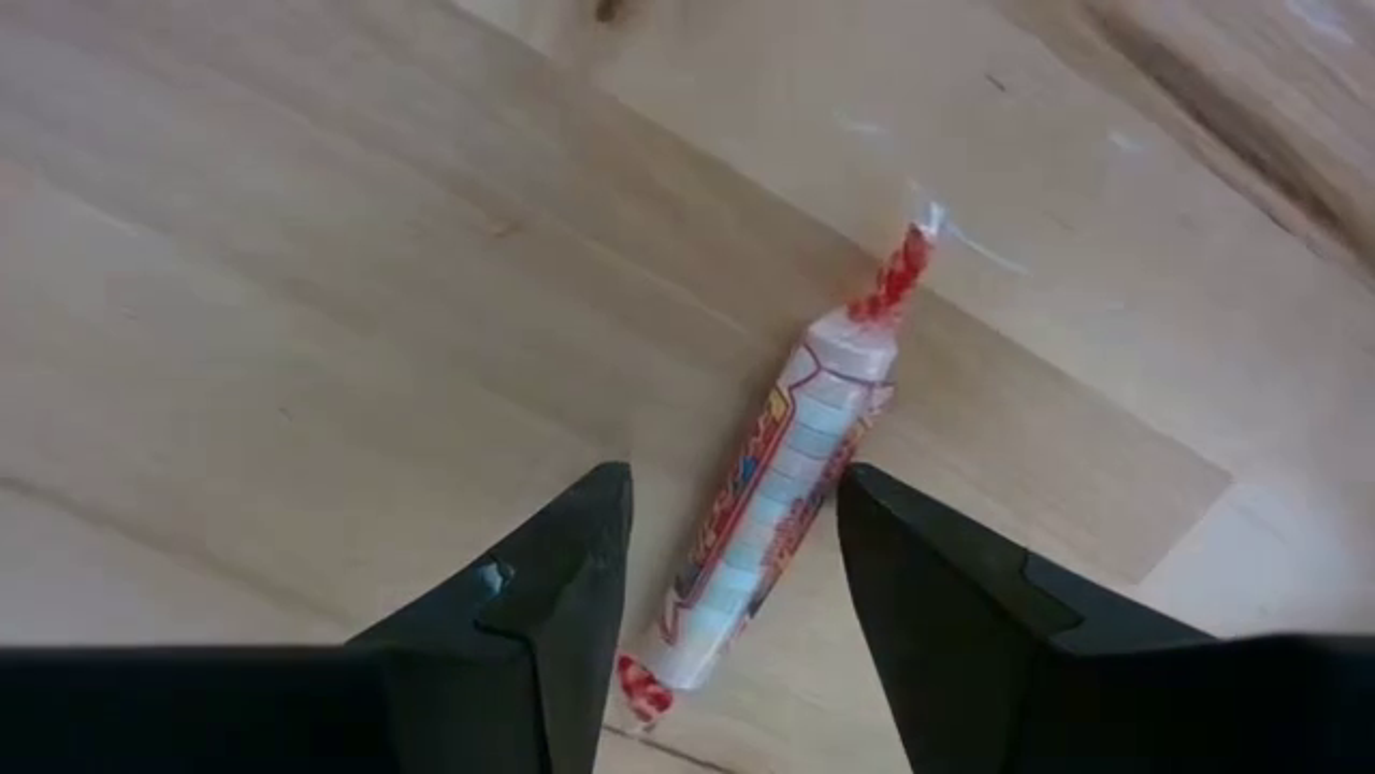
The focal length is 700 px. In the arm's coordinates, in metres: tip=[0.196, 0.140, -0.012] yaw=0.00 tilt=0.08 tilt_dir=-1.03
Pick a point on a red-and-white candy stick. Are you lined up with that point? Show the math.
Red-and-white candy stick: pixel (776, 506)
Going straight down, the gripper lands at: (750, 502)
Offset right in the image ≈ 0.003 m
Offset up in the image ≈ 0.004 m
Image right, in the arm's axes = (cos(yaw), sin(yaw)) = (cos(0.00), sin(0.00)) = (1.000, 0.000)
Image up, in the arm's axes = (-sin(yaw), cos(yaw)) = (0.000, 1.000)
Move = offset right * image right + offset up * image up = 0.003 * (1.000, 0.000) + 0.004 * (0.000, 1.000) = (0.003, 0.004) m
Goal = tip + move = (0.196, 0.140) + (0.003, 0.004) = (0.199, 0.144) m
Distance to move = sqrt(0.003^2 + 0.004^2) = 0.005 m
Lined up (within 0.02 m)? 0.005 < 0.02, so yes
